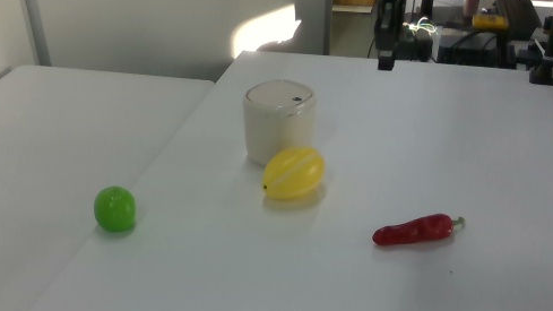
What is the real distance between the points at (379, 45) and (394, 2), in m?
0.07
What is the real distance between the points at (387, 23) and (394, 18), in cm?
2.7
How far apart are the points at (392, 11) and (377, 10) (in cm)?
3.4
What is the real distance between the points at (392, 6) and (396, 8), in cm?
1.1
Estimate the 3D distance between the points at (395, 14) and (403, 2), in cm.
2.1
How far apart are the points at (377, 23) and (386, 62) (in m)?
0.09
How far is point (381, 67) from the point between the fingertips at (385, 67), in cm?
1.6
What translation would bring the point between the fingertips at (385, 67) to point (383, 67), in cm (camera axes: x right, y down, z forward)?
-0.6, 0.4, -1.5
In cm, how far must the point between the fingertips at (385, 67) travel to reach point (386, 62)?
2.2
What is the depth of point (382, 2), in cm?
93.7
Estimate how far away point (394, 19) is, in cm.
95.7
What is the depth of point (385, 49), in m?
1.00
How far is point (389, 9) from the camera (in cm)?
93.9
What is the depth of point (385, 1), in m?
0.94
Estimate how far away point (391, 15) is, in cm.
94.5
